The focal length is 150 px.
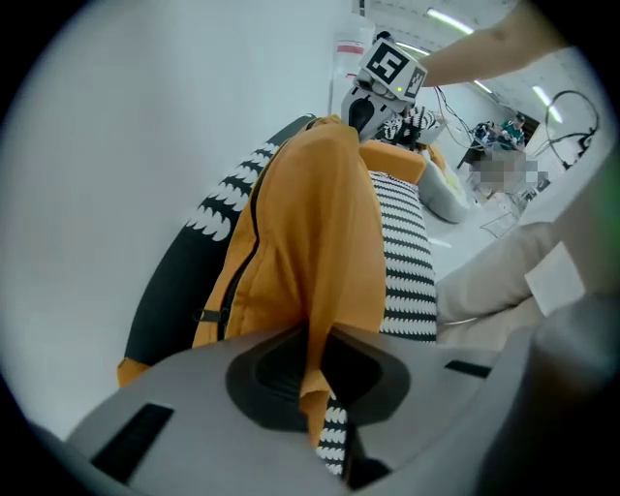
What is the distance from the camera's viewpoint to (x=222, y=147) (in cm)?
23.4

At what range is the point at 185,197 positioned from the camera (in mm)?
194

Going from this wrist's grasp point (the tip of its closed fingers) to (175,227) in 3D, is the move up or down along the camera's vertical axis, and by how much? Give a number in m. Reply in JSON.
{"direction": "up", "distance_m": 0.090}

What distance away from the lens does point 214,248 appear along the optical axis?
0.211 meters

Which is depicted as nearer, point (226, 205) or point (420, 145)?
point (226, 205)

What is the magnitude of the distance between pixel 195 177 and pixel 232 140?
0.127 m

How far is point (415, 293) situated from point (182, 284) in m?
0.614

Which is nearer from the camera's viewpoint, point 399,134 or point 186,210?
point 186,210

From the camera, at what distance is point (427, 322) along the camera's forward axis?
15.07 inches

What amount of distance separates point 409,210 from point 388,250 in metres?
0.293

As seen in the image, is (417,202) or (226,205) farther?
(417,202)

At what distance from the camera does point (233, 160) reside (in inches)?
10.92

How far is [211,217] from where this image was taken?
0.218 meters

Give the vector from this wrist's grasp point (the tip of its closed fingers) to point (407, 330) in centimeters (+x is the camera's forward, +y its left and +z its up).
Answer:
(26.1, -29.1, -20.0)

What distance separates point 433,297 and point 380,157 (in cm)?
73.4

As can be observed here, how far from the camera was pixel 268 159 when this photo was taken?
1.057 feet

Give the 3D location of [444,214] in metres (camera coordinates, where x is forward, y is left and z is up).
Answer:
(1.094, -1.274, 0.333)

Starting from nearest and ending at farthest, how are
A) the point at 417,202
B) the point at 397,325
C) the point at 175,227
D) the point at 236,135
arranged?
1. the point at 175,227
2. the point at 236,135
3. the point at 397,325
4. the point at 417,202

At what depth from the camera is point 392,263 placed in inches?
19.00

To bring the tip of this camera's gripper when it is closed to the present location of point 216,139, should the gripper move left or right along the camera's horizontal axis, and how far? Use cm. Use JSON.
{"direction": "left", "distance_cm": 18.9}

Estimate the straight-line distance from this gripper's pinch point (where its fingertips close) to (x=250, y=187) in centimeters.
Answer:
27.9

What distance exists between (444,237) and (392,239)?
105.2cm

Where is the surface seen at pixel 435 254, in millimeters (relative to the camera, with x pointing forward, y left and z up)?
(988, -1022, -41)

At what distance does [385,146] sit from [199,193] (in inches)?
34.57

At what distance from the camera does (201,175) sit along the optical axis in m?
0.213

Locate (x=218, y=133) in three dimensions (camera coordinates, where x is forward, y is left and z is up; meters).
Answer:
(0.210, 0.179, 0.225)

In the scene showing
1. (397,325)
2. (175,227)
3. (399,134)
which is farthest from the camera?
(399,134)
